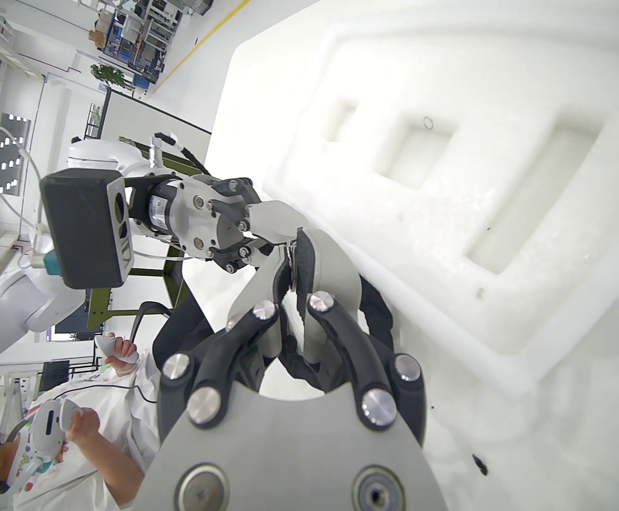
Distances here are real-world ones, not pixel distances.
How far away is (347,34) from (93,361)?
22.619 ft

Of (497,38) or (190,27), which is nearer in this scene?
(497,38)

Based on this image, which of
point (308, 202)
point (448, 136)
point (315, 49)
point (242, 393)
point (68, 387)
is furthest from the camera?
point (68, 387)

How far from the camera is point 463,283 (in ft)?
0.473

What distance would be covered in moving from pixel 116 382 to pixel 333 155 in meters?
0.921

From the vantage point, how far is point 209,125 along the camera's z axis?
227.0cm

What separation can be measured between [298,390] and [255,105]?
464 mm

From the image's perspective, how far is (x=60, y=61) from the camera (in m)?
4.109

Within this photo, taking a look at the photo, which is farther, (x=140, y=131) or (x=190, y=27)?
(x=190, y=27)

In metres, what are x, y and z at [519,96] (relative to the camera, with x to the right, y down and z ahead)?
(0.135, -0.093, 0.127)

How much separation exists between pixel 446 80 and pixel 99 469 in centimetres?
98.2

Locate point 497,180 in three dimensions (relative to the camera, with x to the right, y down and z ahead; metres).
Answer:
(0.122, -0.041, 0.135)

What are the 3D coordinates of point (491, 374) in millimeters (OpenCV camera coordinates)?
(107, 71, 121)

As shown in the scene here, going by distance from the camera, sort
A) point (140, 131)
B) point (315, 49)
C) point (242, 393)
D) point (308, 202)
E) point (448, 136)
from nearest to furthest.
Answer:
1. point (242, 393)
2. point (448, 136)
3. point (308, 202)
4. point (315, 49)
5. point (140, 131)

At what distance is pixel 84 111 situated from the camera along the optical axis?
181.57 inches

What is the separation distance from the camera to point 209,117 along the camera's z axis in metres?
2.303

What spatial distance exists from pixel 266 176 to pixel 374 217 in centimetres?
17.0

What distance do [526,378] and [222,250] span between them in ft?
0.737

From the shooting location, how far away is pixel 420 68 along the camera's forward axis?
17.5cm

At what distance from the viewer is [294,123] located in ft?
0.917

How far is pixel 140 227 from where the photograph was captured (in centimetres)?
21.1

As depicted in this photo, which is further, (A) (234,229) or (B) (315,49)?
(B) (315,49)

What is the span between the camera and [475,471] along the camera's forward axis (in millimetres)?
149
